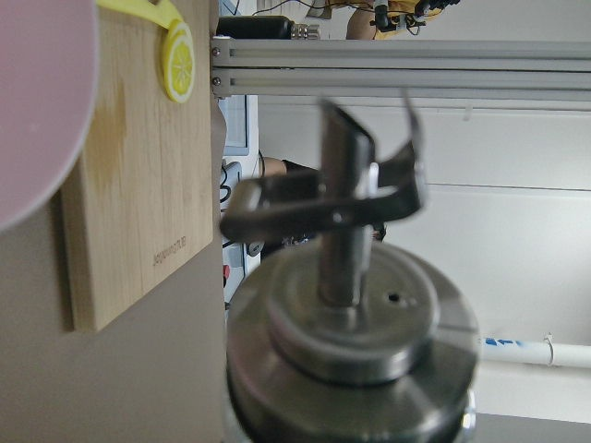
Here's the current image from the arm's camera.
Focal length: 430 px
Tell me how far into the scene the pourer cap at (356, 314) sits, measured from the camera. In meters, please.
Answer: 0.139 m
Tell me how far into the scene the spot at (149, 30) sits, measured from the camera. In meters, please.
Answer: 0.332 m
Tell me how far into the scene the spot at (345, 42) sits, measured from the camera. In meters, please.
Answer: 0.486 m
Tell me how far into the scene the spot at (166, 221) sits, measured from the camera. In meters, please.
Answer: 0.384 m
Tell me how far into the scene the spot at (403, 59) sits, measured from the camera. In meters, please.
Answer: 0.486 m
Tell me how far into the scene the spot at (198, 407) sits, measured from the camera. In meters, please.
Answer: 0.546 m
